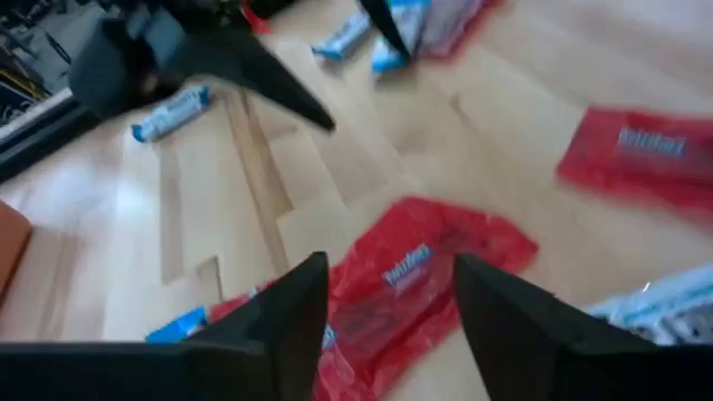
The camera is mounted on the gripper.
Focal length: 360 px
Would you say the red packet located at x=408, y=273 is less than 9.1 cm from the gripper's fingertips? Write 1 for yes and 0 for no. 1
